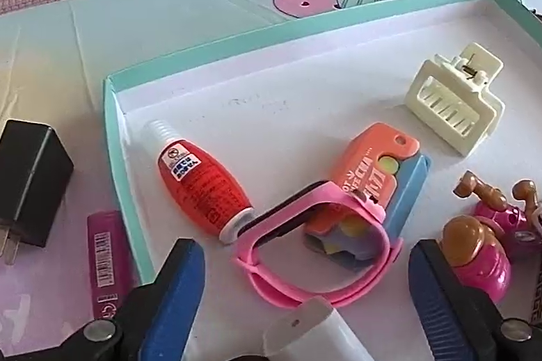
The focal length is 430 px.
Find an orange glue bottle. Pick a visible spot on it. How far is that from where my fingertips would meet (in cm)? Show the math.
Where the fingertips would meet: pixel (302, 251), depth ≈ 13.1 cm
Orange glue bottle: pixel (202, 183), depth ≈ 18.7 cm
Forward = object depth − fingertip depth = 18.7 − 13.1 = 5.6 cm
Right of the fingertips ≈ -4.5 cm
Down from the fingertips ≈ -1.5 cm
Total distance = √(forward² + right² + down²) = √(5.6² + (-4.5)² + (-1.5)²) = 7.3 cm
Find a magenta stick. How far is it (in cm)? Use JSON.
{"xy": [111, 266], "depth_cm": 17.2}
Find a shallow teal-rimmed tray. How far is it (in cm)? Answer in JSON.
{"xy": [278, 61], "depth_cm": 25.9}
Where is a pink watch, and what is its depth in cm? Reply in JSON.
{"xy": [313, 252], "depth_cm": 19.1}
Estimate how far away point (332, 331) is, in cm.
12.2
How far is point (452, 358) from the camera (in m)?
0.078
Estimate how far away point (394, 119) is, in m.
0.242
